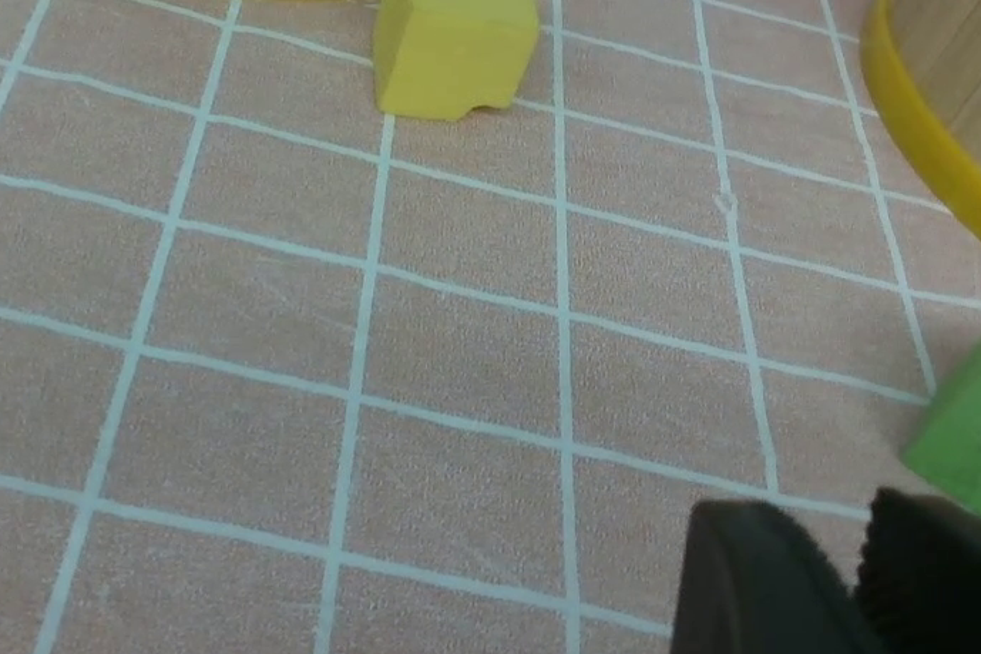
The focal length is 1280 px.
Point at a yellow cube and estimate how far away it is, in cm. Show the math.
Location: (457, 12)
Opposite edges: (377, 21), (535, 47)
Size in the image = √((535 - 377)² + (47 - 21)²) = 160 px
Actual size ≈ 4.2 cm
Depth = focal length × actual size / size in the image = 1280 × 4.2 / 160 = 33.6 cm
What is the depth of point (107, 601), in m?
0.228
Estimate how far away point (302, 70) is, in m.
0.348
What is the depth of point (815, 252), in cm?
34.8
